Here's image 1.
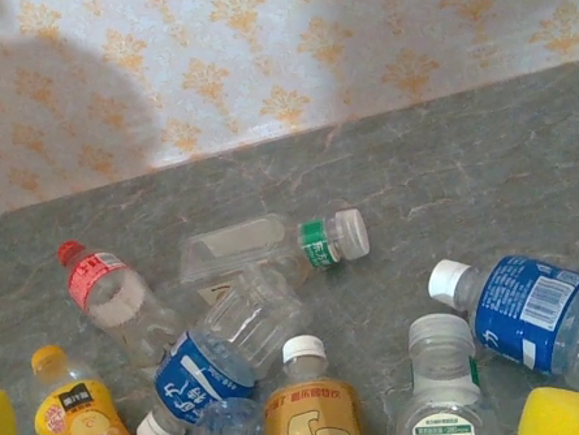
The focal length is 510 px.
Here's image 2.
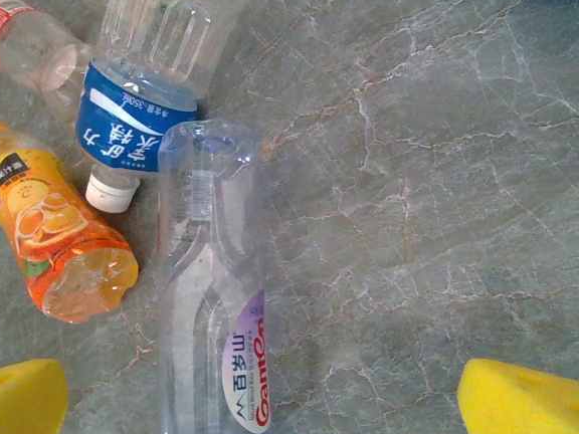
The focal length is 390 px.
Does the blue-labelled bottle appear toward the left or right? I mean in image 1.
right
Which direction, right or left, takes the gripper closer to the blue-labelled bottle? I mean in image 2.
left
